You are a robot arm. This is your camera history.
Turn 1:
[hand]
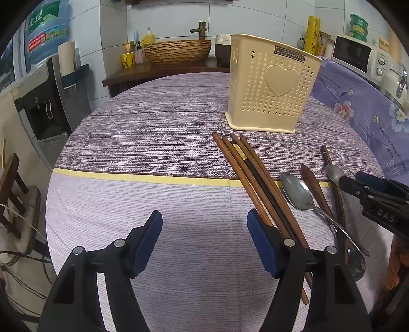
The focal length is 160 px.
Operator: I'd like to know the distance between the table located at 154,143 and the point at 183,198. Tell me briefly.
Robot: ~4.1 in
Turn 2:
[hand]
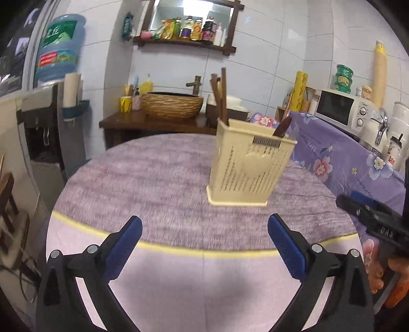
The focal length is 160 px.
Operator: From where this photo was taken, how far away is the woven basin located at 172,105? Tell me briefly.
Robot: Estimated at 29.0 in.
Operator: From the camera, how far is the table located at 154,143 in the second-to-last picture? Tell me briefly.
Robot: Looks like 8.6 in.
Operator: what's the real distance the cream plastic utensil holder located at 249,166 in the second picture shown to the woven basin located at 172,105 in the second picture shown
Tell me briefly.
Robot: Just about 24.7 in.
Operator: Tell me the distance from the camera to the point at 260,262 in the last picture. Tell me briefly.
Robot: 7.8 in from the camera.
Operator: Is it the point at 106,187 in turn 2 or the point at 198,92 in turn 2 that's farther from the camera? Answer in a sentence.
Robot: The farther one is the point at 198,92 in turn 2.
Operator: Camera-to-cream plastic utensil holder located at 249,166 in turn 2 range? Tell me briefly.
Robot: Estimated at 10.2 in.
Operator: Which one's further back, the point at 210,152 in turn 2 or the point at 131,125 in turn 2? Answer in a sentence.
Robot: The more distant is the point at 131,125 in turn 2.
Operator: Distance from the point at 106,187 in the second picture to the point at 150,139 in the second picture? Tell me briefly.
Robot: Estimated: 11.3 in.
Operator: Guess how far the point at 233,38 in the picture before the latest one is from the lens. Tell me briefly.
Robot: Estimated at 6.3 in.
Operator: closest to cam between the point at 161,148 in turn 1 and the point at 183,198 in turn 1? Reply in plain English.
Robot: The point at 183,198 in turn 1, by the look of it.
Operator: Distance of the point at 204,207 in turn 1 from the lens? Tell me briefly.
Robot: Estimated at 6.1 in.
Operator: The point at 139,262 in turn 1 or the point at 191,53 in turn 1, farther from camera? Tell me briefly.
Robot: The point at 191,53 in turn 1, I'd say.
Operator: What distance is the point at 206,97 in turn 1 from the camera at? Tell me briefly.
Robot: Roughly 13.3 in from the viewpoint.
